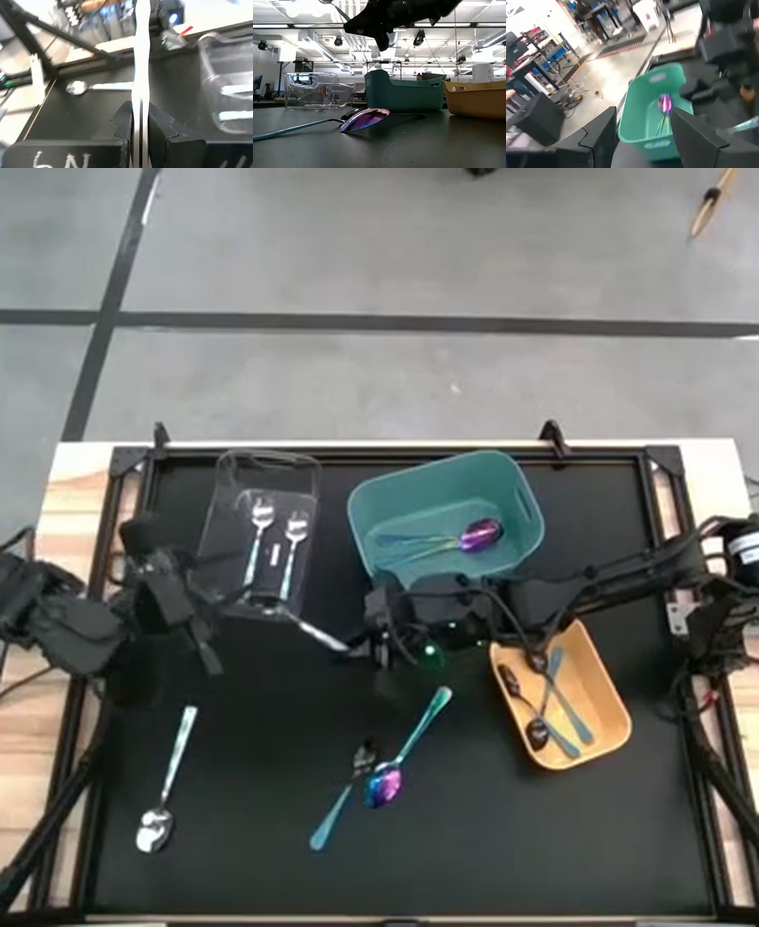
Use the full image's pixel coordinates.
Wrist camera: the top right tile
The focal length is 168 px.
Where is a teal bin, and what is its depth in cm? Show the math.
Pixel: (653, 118)
Edge pixels: (647, 158), (669, 63)
Span in the image = √((669 − 647)² + (158 − 63)²) = 98 px
Real span ≈ 29.7 cm
Distance from the camera = focal length × real span / span in the image = 168 × 29.7 / 98 = 50.9 cm
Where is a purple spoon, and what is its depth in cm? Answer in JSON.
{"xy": [665, 102], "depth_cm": 55.3}
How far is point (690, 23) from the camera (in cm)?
303.0
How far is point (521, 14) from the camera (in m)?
4.269
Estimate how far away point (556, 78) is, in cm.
372.9
